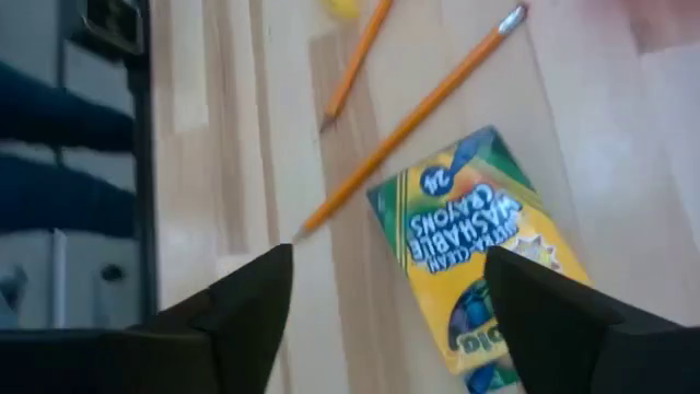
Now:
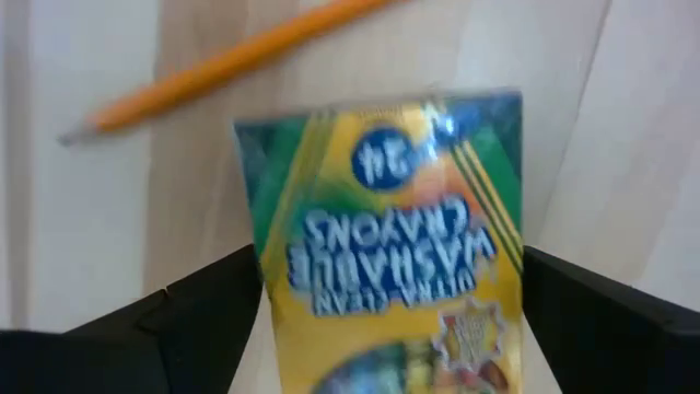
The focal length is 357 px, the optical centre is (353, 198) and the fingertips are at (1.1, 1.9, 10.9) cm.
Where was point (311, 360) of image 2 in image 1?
[439, 300]
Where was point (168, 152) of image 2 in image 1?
[339, 232]
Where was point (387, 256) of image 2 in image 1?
[458, 227]
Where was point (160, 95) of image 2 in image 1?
[330, 203]
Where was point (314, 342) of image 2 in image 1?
[438, 290]
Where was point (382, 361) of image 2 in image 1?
[479, 291]
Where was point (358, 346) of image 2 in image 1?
[463, 286]
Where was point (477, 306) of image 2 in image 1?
[526, 240]
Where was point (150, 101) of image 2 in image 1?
[326, 207]
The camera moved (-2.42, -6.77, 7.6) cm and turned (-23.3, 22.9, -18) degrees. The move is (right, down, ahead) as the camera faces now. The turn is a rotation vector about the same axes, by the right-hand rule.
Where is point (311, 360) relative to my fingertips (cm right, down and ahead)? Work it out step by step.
In image 1: (439, 300)
Lens distortion: small
Corrected for the turn = (439, 300) rotated by (23.3, -22.9, 18) degrees = (282, 150)
Disparity in y = 150 - 360 = -210 px
Pixels from centre = 150 - 198 = -48 px
Depth = (focal length × move down - pixels from centre × move ahead) / disparity = (357 × (-6.77) - (-48) × 7.6) / (-210) = (-2416.89 - (-364.8)) / (-210) = -2052.09 / (-210) = 9.8 cm
Right of the camera = (x - centre x) × depth / focal length = (311 - 353) × 9.8 / 357 = -1.2 cm
Down from the camera = (y - centre y) × depth / focal length = (360 - 198) × 9.8 / 357 = 4.4 cm
Offset = (right, down, depth) - fingertips = (-1.2, 4.4, 9.8) - (1.1, 1.9, 10.9) = (-2.3, 2.5, -1.1) cm
Would closing now pinch that exact spot? no
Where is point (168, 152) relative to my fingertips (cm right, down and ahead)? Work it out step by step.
In image 1: (339, 232)
Lens distortion: small
Corrected for the turn = (339, 232) rotated by (23.3, -22.9, 18) degrees = (195, 46)
Disparity in y = 46 - 152 = -106 px
Pixels from centre = 46 - 198 = -152 px
Depth = (focal length × move down - pixels from centre × move ahead) / disparity = (357 × (-6.77) - (-152) × 7.6) / (-106) = (-2416.89 - (-1155.2)) / (-106) = -1261.69 / (-106) = 11.9 cm
Right of the camera = (x - centre x) × depth / focal length = (168 - 353) × 11.9 / 357 = -6.2 cm
Down from the camera = (y - centre y) × depth / focal length = (152 - 198) × 11.9 / 357 = -1.5 cm
Offset = (right, down, depth) - fingertips = (-6.2, -1.5, 11.9) - (1.1, 1.9, 10.9) = (-7.3, -3.4, 1.0) cm
Would closing now pinch that exact spot? no
